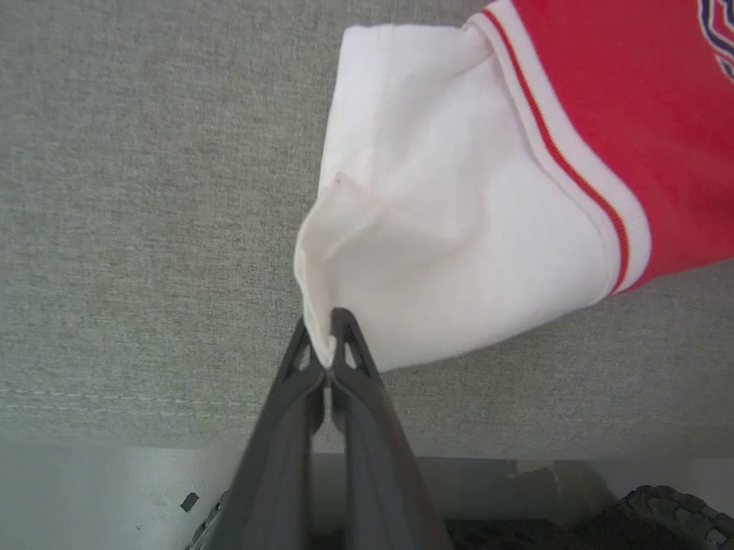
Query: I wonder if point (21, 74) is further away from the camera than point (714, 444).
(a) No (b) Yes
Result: (a)
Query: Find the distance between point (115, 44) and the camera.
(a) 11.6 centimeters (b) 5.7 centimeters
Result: (a)
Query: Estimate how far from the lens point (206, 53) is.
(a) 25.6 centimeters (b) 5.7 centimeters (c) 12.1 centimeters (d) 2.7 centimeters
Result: (c)
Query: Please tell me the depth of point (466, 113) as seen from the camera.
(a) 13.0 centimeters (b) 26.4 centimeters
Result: (a)
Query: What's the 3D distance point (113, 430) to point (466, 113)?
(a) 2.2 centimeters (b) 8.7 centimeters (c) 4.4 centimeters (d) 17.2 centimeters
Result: (d)
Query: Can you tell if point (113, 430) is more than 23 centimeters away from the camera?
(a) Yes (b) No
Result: (b)
